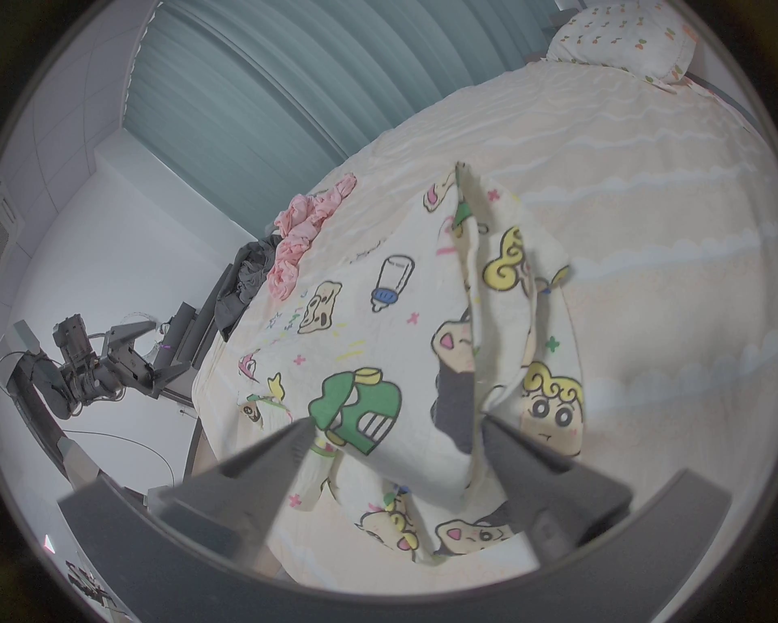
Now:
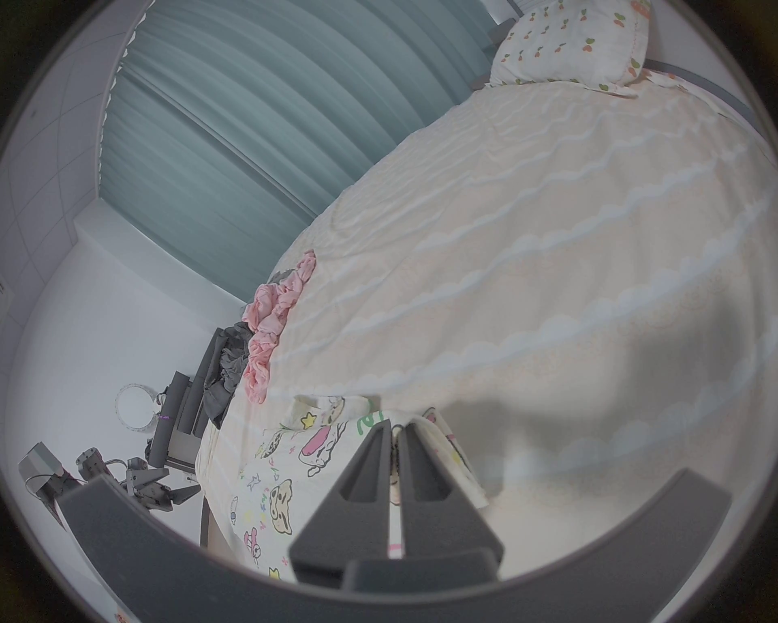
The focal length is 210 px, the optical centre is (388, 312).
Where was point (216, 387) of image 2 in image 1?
[231, 298]
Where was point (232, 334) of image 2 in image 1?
[255, 249]
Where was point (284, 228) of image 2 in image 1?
[313, 167]
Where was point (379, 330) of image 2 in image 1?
hidden
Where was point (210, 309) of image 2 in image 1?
[225, 245]
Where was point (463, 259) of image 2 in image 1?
[529, 151]
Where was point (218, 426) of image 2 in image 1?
[226, 338]
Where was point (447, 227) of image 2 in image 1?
[511, 135]
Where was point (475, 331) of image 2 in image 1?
[547, 184]
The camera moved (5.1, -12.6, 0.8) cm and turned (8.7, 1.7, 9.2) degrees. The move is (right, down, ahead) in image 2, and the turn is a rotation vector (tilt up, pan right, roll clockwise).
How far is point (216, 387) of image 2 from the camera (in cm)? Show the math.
Same point in image 1: (231, 298)
Lens distortion: too large to triangulate
Estimated depth ≈ 55.7 cm
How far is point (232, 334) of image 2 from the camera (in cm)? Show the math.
Same point in image 1: (255, 249)
Lens distortion: too large to triangulate
Estimated depth ≈ 66.8 cm
